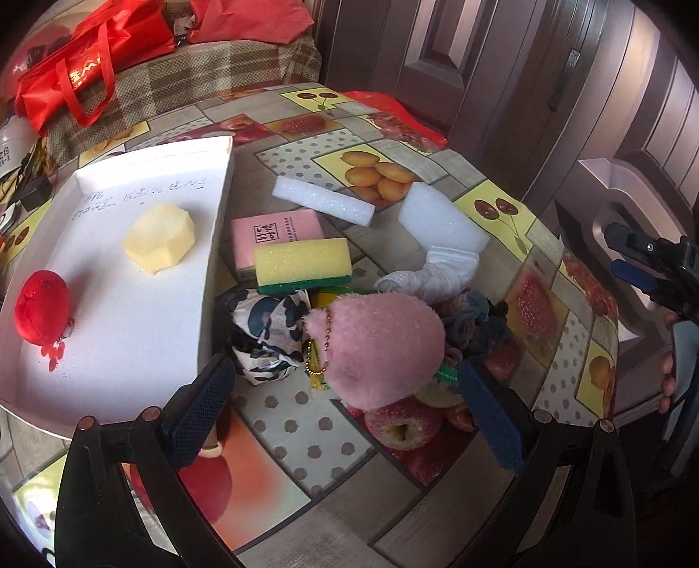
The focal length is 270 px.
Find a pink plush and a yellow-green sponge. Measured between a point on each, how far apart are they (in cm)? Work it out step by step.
Pink plush: at (380, 345), depth ≈ 12.0 cm
Yellow-green sponge: at (304, 264), depth ≈ 15.8 cm
Gap across the image ≈ 5.6 cm
Depth gap = 15.8 - 12.0 = 3.8 cm
Total distance = √(gap across the image² + depth gap²) = √(5.6² + 3.8²) = 6.8 cm
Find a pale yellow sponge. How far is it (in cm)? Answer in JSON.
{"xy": [160, 238], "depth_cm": 17.8}
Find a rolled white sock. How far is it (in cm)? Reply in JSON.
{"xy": [433, 273], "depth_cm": 19.5}
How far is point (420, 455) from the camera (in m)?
0.151
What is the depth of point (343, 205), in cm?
21.2
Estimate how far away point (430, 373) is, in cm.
13.0
